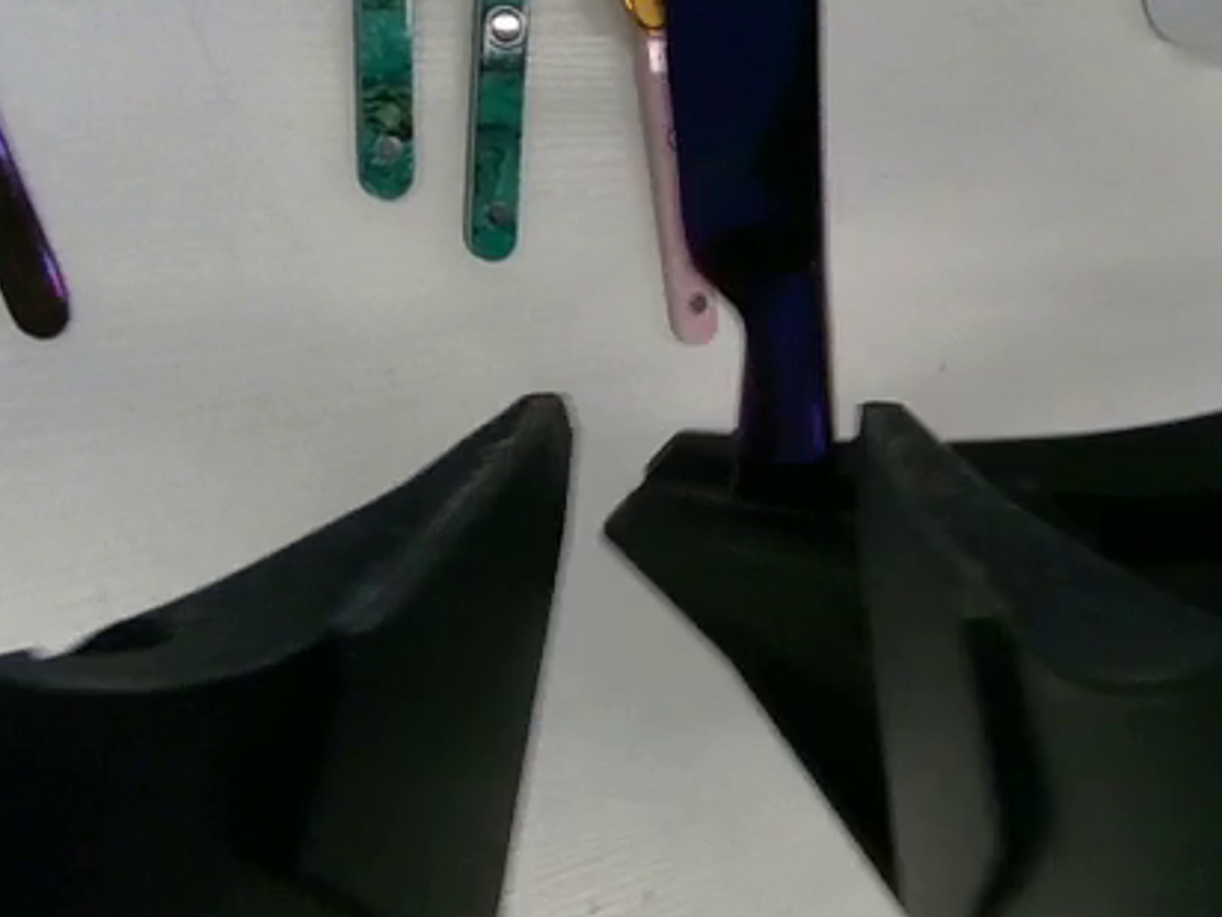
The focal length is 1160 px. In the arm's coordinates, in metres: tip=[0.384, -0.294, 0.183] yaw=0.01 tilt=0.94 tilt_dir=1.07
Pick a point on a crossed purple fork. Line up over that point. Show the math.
Crossed purple fork: pixel (28, 271)
Where the gripper would land: (380, 304)
Offset right in the image ≈ -0.073 m
Offset up in the image ≈ 0.012 m
Image right, in the arm's axes = (cos(yaw), sin(yaw)) = (cos(0.01), sin(0.01)) = (1.000, 0.010)
Image up, in the arm's axes = (-sin(yaw), cos(yaw)) = (-0.010, 1.000)
Move = offset right × image right + offset up × image up = -0.073 × (1.000, 0.010) + 0.012 × (-0.010, 1.000) = (-0.073, 0.011) m
Target = tip + move = (0.384, -0.294) + (-0.073, 0.011) = (0.311, -0.283) m
Distance to move = √((-0.073)² + 0.011²) = 0.074 m
Lined up before moving (within 0.02 m)? 0.074 ≥ 0.02, so no
